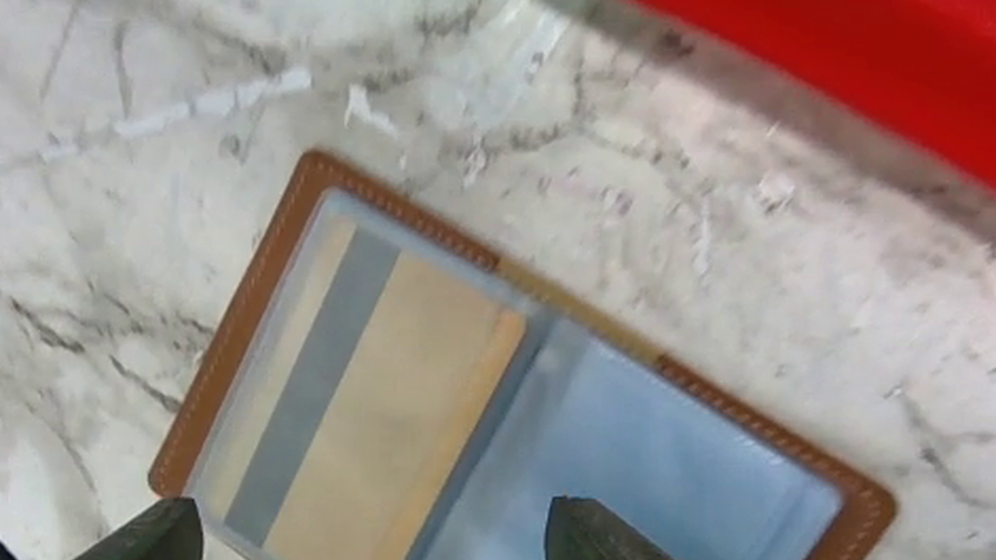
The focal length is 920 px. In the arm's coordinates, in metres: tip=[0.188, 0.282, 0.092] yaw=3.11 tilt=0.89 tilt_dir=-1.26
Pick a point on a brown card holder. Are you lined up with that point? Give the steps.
Brown card holder: pixel (326, 174)
Going straight down, the gripper lands at: (502, 466)
Error right in the picture ≈ -0.045 m
Error up in the picture ≈ 0.072 m
Picture right, in the arm's axes = (cos(yaw), sin(yaw)) = (cos(3.11), sin(3.11)) = (-1.000, 0.032)
Picture up, in the arm's axes = (-sin(yaw), cos(yaw)) = (-0.032, -1.000)
Move = error right × picture right + error up × picture up = -0.045 × (-1.000, 0.032) + 0.072 × (-0.032, -1.000) = (0.043, -0.073) m
Goal = tip + move = (0.188, 0.282) + (0.043, -0.073) = (0.231, 0.209) m
Distance to move = √(0.043² + (-0.073)²) = 0.085 m
Lined up (within 0.02 m)? 0.085 ≥ 0.02, so no
